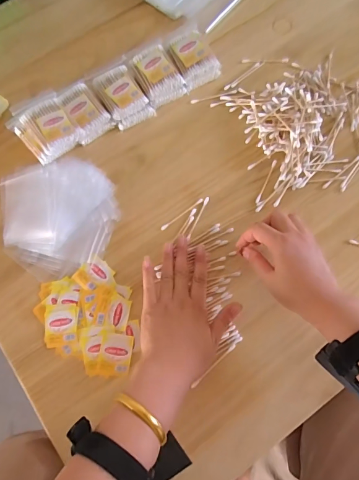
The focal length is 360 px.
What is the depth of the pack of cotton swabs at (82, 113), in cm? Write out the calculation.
Edges: (70, 85), (100, 136)
Real size ≈ 8.5 cm
Size in pixels = sqrt((100 - 70)^2 + (136 - 85)^2) = 59 px
Depth = focal length * real size / size in pixels = 360 * 8.5 / 59 = 51.9 cm
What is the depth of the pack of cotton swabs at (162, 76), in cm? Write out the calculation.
Edges: (144, 48), (174, 100)
Real size ≈ 8.7 cm
Size in pixels = sqrt((174 - 144)^2 + (100 - 48)^2) = 60 px
Depth = focal length * real size / size in pixels = 360 * 8.7 / 60 = 52.2 cm
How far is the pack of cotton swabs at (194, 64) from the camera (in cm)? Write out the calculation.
Edges: (182, 32), (207, 83)
Real size ≈ 8.4 cm
Size in pixels = sqrt((207 - 182)^2 + (83 - 32)^2) = 57 px
Depth = focal length * real size / size in pixels = 360 * 8.4 / 57 = 53.1 cm
